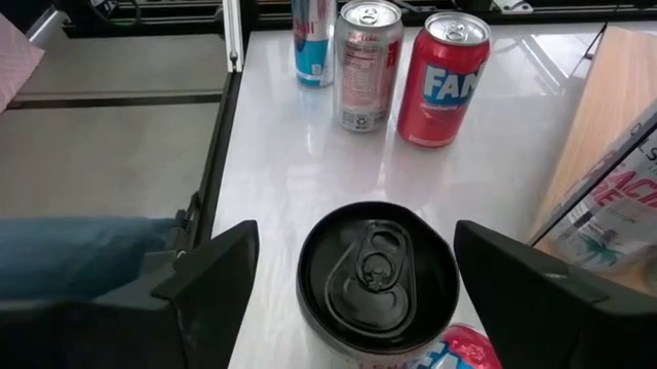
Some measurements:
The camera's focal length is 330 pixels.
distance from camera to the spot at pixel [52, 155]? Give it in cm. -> The depth of the spot at pixel [52, 155] is 140.2 cm.
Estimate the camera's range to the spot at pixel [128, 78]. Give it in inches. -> Measured from the camera, the spot at pixel [128, 78] is 68.4 in away.
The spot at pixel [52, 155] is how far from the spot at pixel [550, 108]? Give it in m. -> The real-world distance between the spot at pixel [550, 108] and the spot at pixel [52, 155] is approximately 1.757 m.
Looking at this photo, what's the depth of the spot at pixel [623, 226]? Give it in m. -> The range from the camera to the spot at pixel [623, 226] is 0.188 m.
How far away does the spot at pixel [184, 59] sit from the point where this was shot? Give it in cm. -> Looking through the camera, the spot at pixel [184, 59] is about 183.3 cm away.
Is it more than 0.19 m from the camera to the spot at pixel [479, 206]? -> yes
